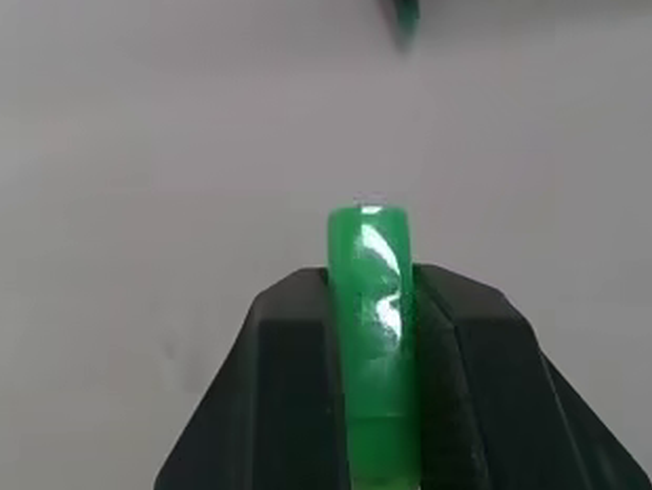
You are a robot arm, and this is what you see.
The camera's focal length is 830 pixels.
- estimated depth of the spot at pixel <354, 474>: 3.4 inches
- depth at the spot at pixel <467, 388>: 2.8 inches
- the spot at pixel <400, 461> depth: 3.4 inches
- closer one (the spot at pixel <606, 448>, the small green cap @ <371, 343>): The spot at pixel <606, 448>
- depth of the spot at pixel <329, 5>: 8.0 inches
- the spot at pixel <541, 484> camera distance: 2.5 inches
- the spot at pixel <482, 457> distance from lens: 2.6 inches
